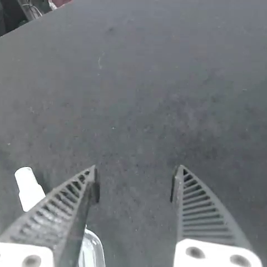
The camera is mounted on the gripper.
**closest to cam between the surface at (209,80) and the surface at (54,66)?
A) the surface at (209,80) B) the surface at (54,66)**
A

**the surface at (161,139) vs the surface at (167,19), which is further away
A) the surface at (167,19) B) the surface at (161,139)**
A

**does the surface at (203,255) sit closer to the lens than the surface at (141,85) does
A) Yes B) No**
A

